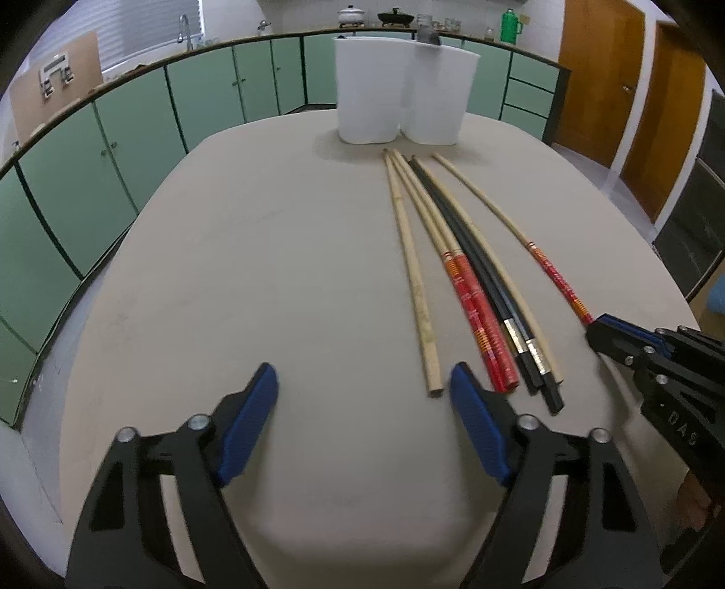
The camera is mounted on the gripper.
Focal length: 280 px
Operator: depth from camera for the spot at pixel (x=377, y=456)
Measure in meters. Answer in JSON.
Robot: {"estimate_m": 0.098}
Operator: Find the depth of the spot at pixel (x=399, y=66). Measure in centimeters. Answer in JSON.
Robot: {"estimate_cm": 19.4}
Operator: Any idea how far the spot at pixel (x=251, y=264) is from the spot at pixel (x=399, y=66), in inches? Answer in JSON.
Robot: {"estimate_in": 8.9}
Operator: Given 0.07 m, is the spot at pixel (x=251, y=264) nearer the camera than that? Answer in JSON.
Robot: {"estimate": false}
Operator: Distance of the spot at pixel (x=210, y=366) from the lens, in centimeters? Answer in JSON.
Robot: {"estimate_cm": 12.0}
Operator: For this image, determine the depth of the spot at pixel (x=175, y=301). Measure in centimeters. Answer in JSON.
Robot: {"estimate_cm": 14.4}
